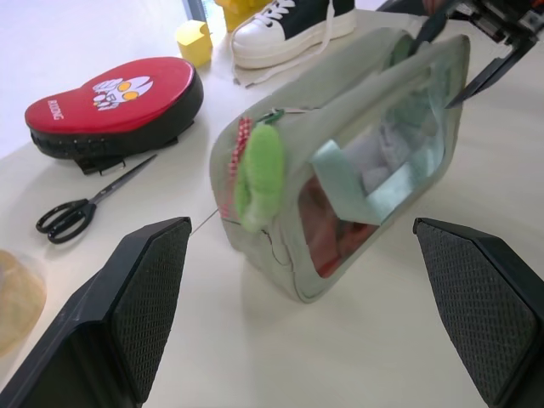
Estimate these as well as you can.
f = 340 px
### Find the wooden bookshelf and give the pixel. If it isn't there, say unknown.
unknown

